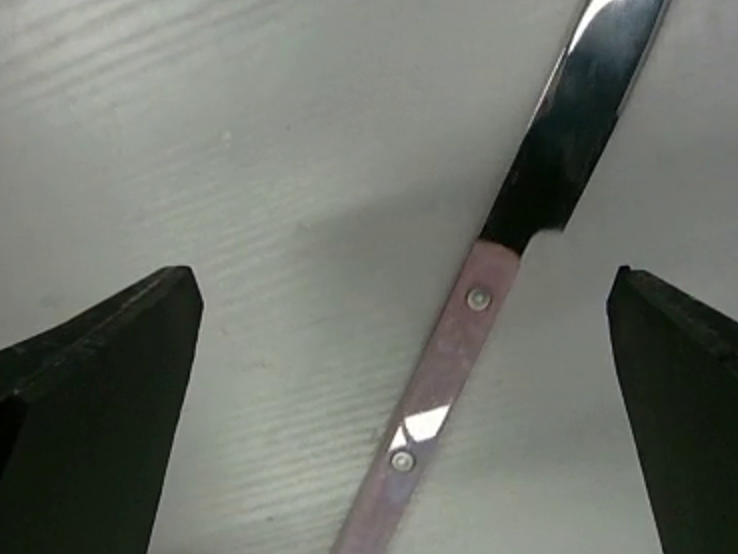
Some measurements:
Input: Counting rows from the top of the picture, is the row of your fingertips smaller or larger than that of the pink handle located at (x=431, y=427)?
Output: smaller
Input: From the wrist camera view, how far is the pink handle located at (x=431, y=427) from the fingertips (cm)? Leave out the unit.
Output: 6.2
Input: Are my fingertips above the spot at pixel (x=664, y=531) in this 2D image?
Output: yes
